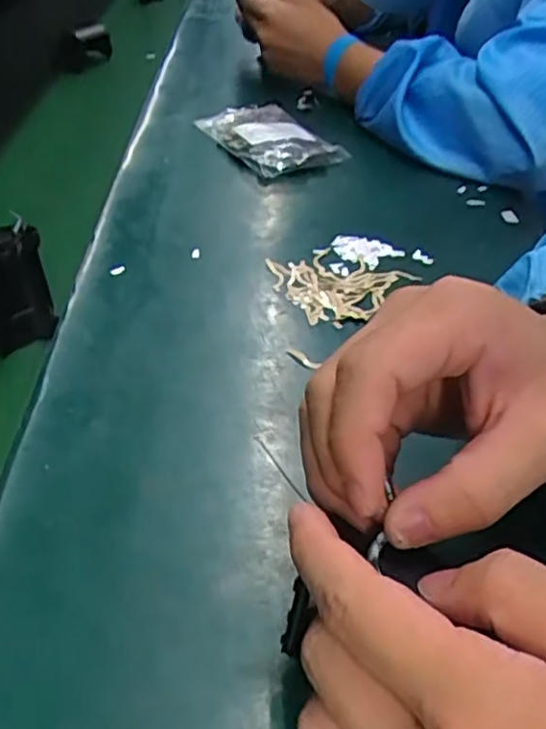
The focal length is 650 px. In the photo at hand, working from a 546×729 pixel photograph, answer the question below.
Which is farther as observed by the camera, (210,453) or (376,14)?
(376,14)

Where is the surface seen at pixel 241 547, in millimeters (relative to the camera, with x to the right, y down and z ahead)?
(-14, 83, 295)

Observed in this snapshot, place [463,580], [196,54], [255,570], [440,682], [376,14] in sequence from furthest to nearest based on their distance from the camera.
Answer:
[376,14] → [196,54] → [255,570] → [463,580] → [440,682]

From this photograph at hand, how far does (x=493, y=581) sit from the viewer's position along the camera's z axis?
179 mm

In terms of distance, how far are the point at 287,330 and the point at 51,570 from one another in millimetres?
204

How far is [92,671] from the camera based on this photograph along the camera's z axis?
0.26 m

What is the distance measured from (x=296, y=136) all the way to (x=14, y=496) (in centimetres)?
43.4

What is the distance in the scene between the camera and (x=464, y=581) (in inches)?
7.40

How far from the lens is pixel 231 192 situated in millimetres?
557

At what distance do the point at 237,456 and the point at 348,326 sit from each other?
12.9 centimetres

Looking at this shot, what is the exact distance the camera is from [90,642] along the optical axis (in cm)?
26.5

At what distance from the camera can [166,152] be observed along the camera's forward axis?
0.59m

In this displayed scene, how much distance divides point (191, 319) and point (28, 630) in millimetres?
217

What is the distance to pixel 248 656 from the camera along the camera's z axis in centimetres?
26.1

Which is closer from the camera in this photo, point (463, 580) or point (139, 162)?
point (463, 580)

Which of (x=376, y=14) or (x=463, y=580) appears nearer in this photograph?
(x=463, y=580)

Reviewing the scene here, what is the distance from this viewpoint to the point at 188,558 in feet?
0.96

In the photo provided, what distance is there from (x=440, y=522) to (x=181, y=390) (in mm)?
200

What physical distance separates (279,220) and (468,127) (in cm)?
18.7

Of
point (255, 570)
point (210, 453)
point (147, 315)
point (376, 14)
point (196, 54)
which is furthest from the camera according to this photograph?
point (376, 14)

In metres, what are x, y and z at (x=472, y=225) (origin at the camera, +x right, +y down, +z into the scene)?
(0.165, -0.115, 0.538)

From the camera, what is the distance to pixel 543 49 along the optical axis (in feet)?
1.71

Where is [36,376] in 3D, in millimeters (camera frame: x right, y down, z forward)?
(-139, 7, 386)
